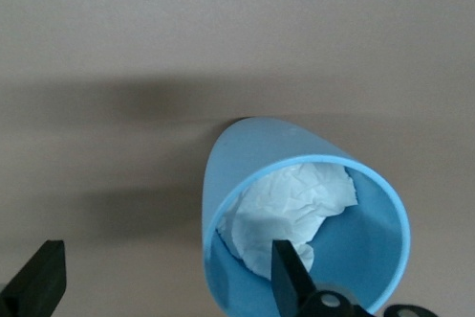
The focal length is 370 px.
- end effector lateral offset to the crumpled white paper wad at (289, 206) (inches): 2 to the right
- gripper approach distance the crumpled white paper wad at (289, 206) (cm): 2
